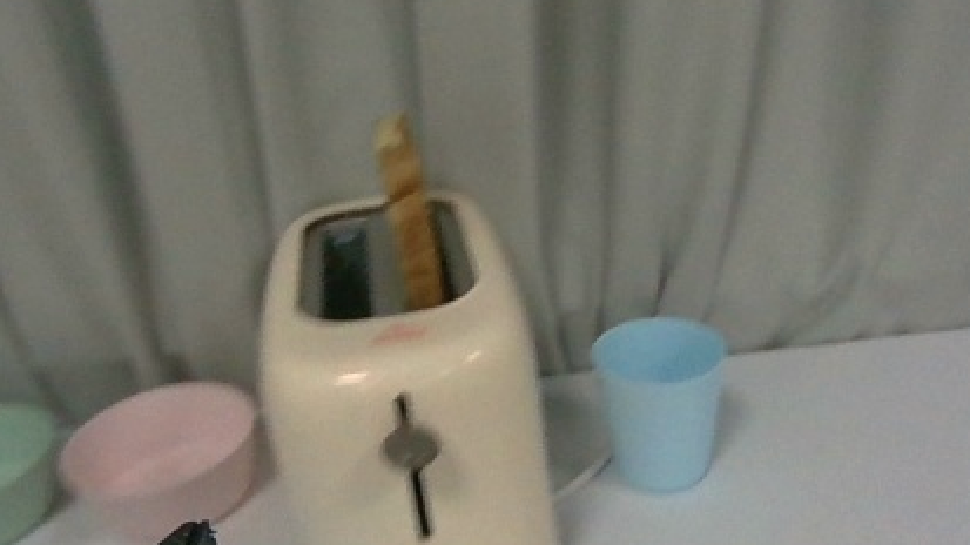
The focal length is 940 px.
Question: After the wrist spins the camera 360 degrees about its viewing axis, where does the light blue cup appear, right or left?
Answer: right

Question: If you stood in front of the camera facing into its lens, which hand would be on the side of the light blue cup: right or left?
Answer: left

